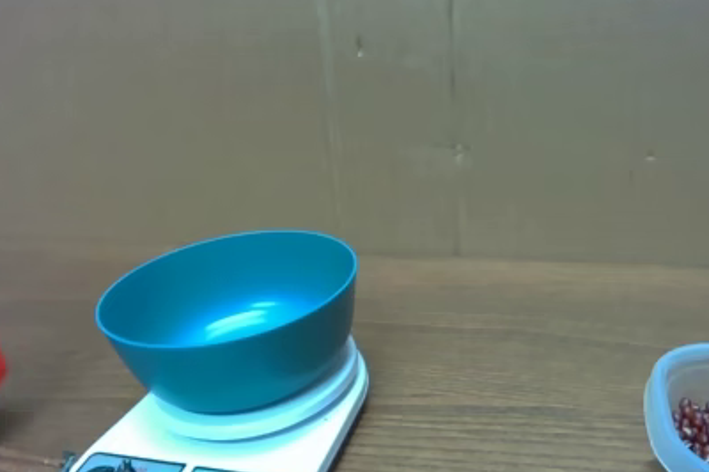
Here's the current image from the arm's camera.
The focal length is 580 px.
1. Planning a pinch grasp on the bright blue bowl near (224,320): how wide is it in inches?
5.4 inches
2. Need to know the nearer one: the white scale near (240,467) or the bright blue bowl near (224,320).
the white scale
